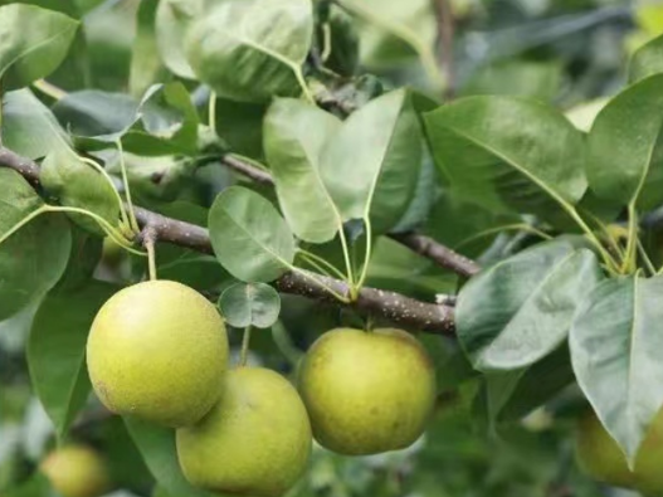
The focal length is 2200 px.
Straight-line distance, the green pear at [159, 354] to the pear cluster at [252, 403], in m? Just the number. 0.08
distance from camera to the green pear at [159, 354], in m? Just the number. 1.17
depth from camera for the green leaf at [634, 351]
(Unit: m) Just the number. 1.16
Guess how far the pear cluster at [252, 403] is from the lens. (Unit: m) Just the number. 1.23
